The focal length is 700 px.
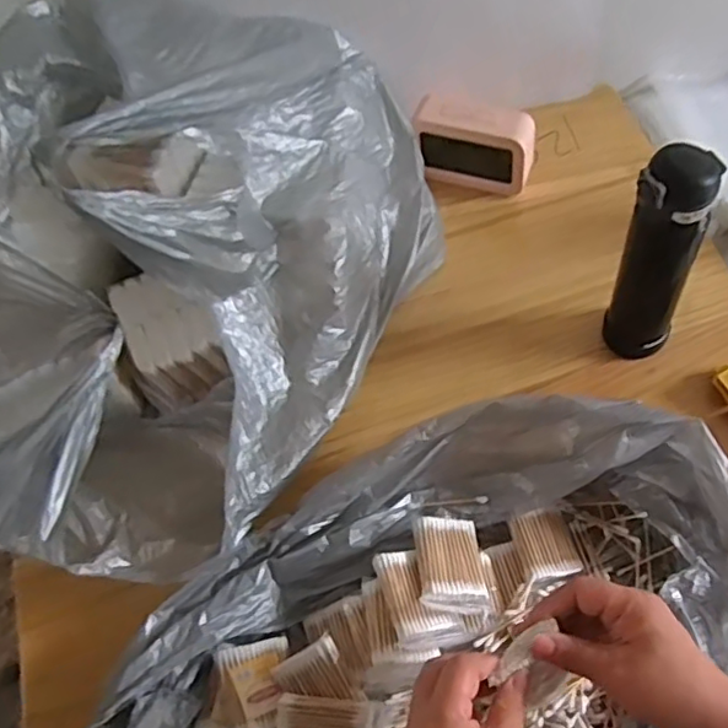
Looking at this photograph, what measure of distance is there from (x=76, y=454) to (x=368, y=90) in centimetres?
44.0

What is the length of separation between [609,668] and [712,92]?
0.848 meters

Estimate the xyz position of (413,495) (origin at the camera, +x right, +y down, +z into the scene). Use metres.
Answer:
(0.045, 0.117, 0.604)

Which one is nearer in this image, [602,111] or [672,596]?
[672,596]

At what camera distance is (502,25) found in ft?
2.830

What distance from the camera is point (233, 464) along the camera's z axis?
0.580 m

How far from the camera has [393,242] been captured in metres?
0.740

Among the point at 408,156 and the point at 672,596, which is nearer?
the point at 672,596

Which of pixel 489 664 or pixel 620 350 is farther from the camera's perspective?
pixel 620 350

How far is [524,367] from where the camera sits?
0.742 metres

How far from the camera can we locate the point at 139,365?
694 millimetres

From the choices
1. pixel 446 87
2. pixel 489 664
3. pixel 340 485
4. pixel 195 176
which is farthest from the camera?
pixel 446 87

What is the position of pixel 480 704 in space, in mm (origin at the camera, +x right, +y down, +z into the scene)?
(69, 205, 385)

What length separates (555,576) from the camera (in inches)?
21.59

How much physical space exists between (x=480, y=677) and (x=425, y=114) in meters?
0.638

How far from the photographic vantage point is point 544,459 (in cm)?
57.3

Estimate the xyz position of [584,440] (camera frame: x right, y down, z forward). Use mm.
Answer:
(181, 63, 548)

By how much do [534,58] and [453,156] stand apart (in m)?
0.161

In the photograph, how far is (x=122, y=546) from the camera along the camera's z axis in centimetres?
59.2

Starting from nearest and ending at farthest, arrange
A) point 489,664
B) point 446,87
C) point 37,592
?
point 489,664 → point 37,592 → point 446,87

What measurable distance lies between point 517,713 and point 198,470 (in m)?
0.429

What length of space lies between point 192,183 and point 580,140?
0.479 meters

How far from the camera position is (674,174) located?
1.782ft
